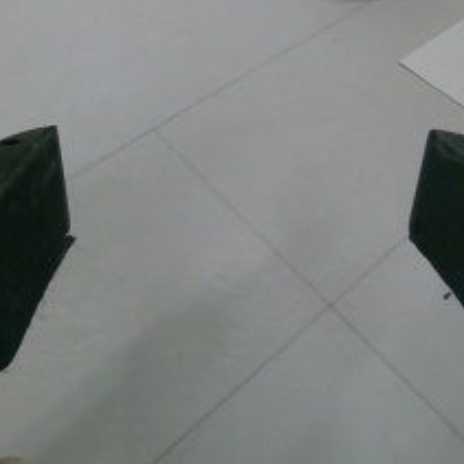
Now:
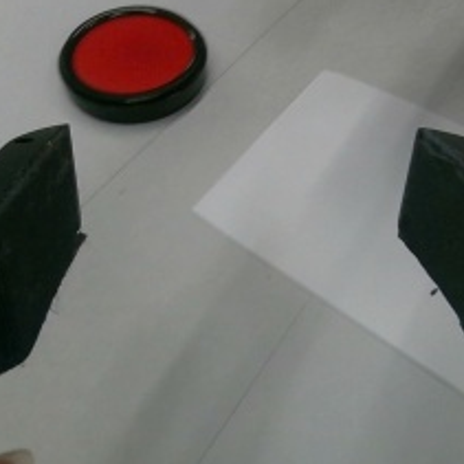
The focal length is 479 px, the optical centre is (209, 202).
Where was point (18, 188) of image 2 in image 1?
on the gripper
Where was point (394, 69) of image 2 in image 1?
out of view
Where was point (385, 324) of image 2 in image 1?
out of view
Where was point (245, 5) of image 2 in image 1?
out of view
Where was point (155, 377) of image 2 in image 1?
[365, 173]
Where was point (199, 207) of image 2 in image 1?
[404, 62]
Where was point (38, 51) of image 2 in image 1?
out of view
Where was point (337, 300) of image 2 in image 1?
out of view
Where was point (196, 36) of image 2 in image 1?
out of view
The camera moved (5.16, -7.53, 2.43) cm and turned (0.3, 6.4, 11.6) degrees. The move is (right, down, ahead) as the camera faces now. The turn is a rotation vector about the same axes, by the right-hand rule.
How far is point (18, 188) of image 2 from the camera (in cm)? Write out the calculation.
Match in image 1: it moves with the camera, so can't triangulate
Depth ≈ 7.7 cm
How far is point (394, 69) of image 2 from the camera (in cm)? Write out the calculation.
Match in image 1: out of view, so can't triangulate
Depth ≈ 23.0 cm
